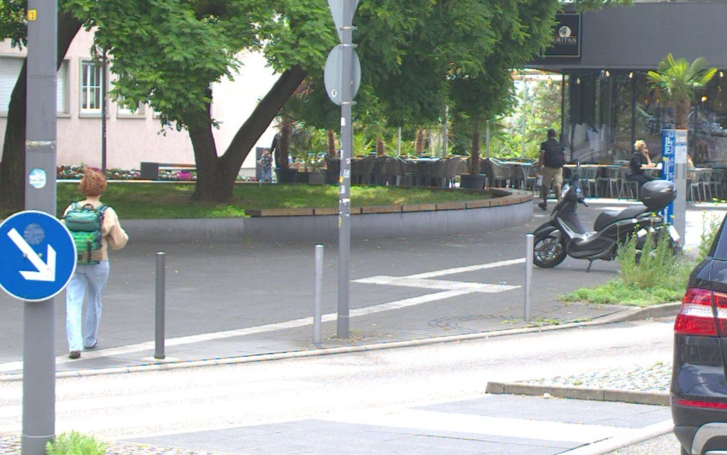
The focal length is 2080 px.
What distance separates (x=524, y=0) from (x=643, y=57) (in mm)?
15812

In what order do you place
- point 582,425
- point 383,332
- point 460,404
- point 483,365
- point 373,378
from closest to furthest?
point 582,425 → point 460,404 → point 373,378 → point 483,365 → point 383,332

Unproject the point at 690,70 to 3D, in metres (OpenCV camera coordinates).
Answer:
(7.14, -3.39, 45.19)

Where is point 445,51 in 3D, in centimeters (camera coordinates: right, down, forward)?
(120, -255, 3032)

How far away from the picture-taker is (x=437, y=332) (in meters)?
21.3

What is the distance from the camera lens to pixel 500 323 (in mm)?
22472

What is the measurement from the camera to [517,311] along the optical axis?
2323 cm

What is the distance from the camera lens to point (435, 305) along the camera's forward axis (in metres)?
23.6

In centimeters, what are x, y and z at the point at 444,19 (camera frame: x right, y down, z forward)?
(117, -297, 2999)

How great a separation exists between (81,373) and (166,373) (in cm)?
85

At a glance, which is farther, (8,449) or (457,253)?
(457,253)

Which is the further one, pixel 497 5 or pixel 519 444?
pixel 497 5

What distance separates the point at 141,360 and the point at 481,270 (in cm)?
1046

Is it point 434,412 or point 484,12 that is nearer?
point 434,412

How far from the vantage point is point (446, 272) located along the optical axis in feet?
89.9

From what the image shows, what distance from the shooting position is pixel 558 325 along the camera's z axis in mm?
22202

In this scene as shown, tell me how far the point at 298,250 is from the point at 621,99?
1028 inches

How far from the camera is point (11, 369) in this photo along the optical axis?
1720cm

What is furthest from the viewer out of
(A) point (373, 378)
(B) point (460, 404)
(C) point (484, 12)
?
(C) point (484, 12)

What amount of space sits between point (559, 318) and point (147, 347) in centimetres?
560

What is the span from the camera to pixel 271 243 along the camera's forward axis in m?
30.9

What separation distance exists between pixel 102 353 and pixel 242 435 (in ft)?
17.1

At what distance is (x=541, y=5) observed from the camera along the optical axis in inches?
1233
